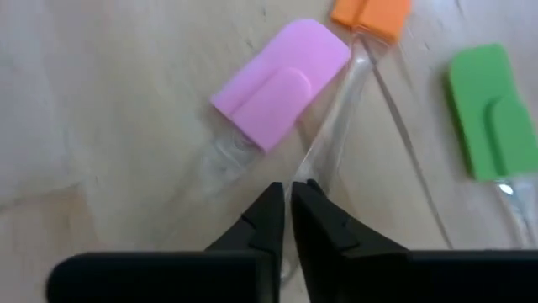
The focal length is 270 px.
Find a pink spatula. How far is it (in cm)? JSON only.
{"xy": [282, 80], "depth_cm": 10.4}
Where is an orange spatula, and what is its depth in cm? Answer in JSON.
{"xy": [370, 13], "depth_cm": 10.9}
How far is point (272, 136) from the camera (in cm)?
10.3
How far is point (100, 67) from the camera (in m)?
0.103
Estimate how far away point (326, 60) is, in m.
0.108
